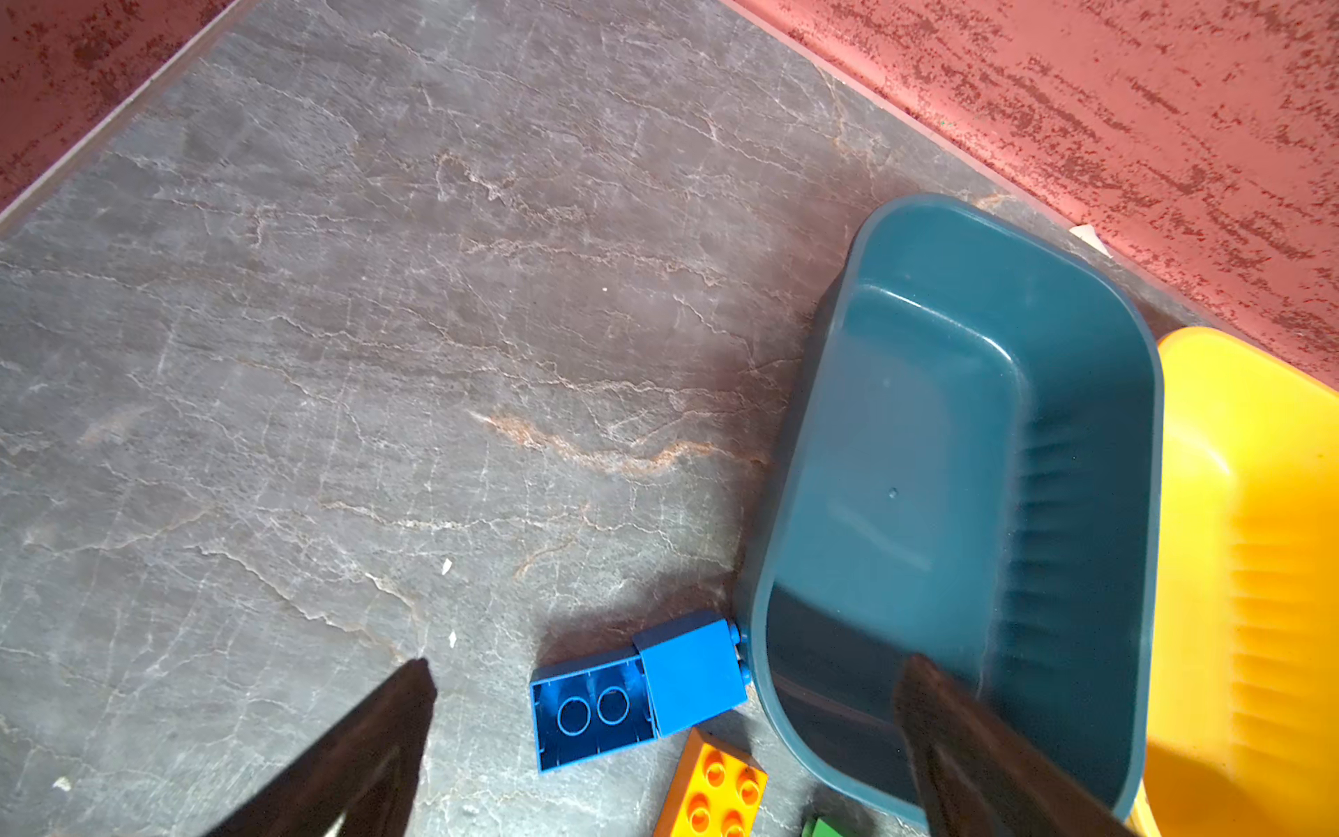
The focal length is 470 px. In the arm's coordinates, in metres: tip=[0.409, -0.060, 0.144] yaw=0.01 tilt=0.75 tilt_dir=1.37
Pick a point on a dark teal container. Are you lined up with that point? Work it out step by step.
Dark teal container: pixel (955, 530)
Where the gripper would land if it went straight down: (605, 607)
Error right in the picture ≈ 0.190 m
Error up in the picture ≈ 0.033 m
Picture right, in the arm's axes = (cos(yaw), sin(yaw)) = (cos(0.01), sin(0.01)) = (1.000, 0.010)
Picture up, in the arm's axes = (-sin(yaw), cos(yaw)) = (-0.010, 1.000)
Move = error right × picture right + error up × picture up = 0.190 × (1.000, 0.010) + 0.033 × (-0.010, 1.000) = (0.190, 0.035) m
New position = tip + move = (0.409, -0.060) + (0.190, 0.035) = (0.599, -0.025) m
Distance to move = √(0.190² + 0.035²) = 0.193 m
Lined up (within 0.02 m)? 0.193 ≥ 0.02, so no
